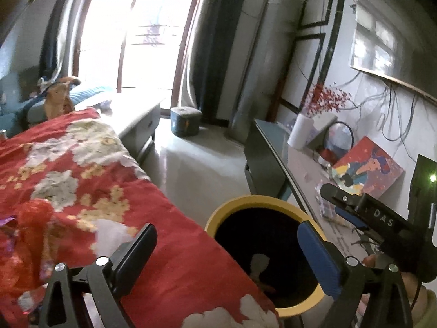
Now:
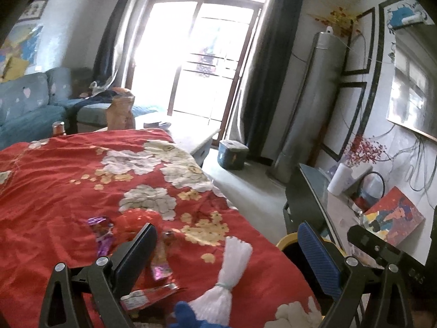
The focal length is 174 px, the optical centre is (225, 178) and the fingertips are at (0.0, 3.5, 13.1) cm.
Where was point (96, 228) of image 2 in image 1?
[6, 230]
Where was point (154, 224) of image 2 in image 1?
[39, 215]
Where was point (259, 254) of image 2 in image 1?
[164, 236]
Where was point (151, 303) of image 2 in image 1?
[35, 305]
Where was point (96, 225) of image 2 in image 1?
[4, 227]
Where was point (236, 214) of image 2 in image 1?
[143, 185]
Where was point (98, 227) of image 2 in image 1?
[7, 228]
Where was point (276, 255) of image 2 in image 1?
[192, 235]
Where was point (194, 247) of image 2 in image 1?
[84, 235]
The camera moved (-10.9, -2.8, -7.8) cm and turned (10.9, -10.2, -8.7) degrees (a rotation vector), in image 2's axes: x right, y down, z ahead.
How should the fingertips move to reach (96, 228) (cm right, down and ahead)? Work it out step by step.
Same point in image 1: (6, 230)
Lens distortion: too large to triangulate
Depth by eye ~ 18.7 cm
Right of the camera ~ -18.0 cm
Down from the camera ~ 7.1 cm
Offset = (right, down, depth) - fingertips = (-18.0, 7.1, 18.7) - (0.0, 3.5, 13.1) = (-18.0, 3.6, 5.6) cm
Between the fingers? no
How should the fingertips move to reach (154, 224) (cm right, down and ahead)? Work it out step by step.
Same point in image 1: (39, 215)
Lens distortion: too large to triangulate
Depth by eye ~ 22.0 cm
Right of the camera ~ -9.8 cm
Down from the camera ~ 6.4 cm
Offset = (right, down, depth) - fingertips = (-9.8, 6.4, 22.0) - (0.0, 3.5, 13.1) = (-9.8, 2.9, 8.9) cm
Between the fingers? no
